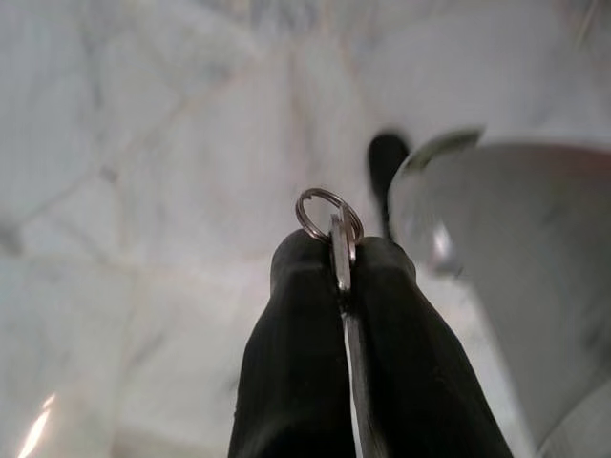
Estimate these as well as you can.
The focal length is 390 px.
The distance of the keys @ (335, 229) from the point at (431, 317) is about 3 centimeters.
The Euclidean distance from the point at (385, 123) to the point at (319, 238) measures 54 centimeters.
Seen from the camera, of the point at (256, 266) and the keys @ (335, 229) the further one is the point at (256, 266).
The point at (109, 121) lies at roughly 65 centimeters from the camera.
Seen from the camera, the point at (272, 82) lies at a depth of 61 centimeters.
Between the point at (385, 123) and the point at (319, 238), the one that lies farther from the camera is the point at (385, 123).
